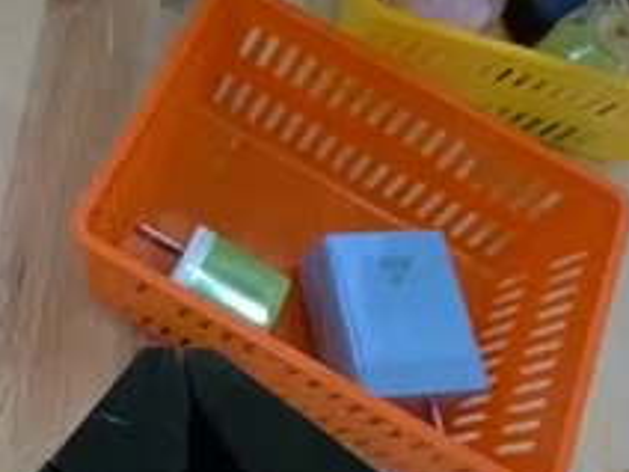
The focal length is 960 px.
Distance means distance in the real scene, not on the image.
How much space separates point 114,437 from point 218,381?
1.9 cm

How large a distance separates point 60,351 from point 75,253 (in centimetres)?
3.5

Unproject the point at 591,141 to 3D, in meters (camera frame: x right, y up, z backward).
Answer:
(0.102, 0.037, -0.404)

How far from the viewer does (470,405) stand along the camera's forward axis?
13.20 inches

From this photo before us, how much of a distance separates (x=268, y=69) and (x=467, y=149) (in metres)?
0.072

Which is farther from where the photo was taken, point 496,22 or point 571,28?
point 496,22

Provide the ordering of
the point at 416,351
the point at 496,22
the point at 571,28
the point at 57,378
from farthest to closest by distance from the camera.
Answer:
1. the point at 496,22
2. the point at 571,28
3. the point at 416,351
4. the point at 57,378

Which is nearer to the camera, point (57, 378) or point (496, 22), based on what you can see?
point (57, 378)

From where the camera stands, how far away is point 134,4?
14.52 inches

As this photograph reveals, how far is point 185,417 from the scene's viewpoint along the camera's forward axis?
86mm

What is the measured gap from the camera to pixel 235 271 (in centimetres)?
30.2

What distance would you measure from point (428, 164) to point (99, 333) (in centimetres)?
12.9

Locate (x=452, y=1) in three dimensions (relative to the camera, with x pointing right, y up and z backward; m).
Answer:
(0.049, 0.088, -0.382)

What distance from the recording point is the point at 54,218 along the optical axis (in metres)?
0.317

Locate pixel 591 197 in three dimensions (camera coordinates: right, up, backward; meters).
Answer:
(0.086, 0.012, -0.339)

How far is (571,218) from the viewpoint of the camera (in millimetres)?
347

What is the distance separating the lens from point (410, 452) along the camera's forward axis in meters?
0.298

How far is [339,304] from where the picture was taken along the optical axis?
0.314 meters

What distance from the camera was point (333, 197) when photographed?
36.5 cm

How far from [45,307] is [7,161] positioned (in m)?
0.055

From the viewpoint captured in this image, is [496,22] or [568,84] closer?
[568,84]

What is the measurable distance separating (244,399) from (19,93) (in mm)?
267

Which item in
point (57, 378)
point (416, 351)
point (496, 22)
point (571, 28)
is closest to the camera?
point (57, 378)
